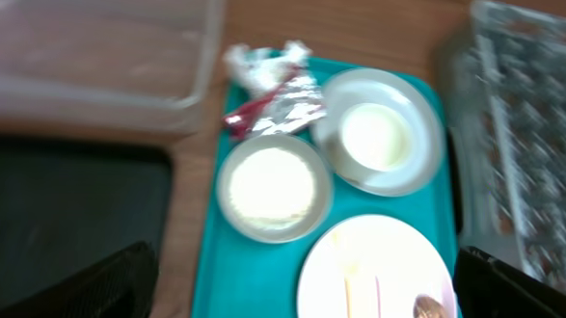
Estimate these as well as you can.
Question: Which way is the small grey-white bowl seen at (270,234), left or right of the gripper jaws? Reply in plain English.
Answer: Left, no doubt.

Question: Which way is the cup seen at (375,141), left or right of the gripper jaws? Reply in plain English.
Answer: Right, no doubt.

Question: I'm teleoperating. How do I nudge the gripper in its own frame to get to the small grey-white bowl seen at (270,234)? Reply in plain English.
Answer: It's 4.0 cm left, 17.0 cm down and 20.1 cm forward in the gripper's frame.

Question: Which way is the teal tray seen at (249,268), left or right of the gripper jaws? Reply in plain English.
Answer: Left, no doubt.

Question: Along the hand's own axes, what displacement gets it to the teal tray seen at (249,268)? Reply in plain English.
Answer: The hand-frame displacement from the fingertips to the teal tray seen at (249,268) is 6.3 cm left, 19.9 cm down and 18.0 cm forward.

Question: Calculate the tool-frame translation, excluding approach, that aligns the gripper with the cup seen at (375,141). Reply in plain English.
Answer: To center the cup seen at (375,141) on the tool axis, the gripper moves 7.4 cm right and 7.0 cm down.

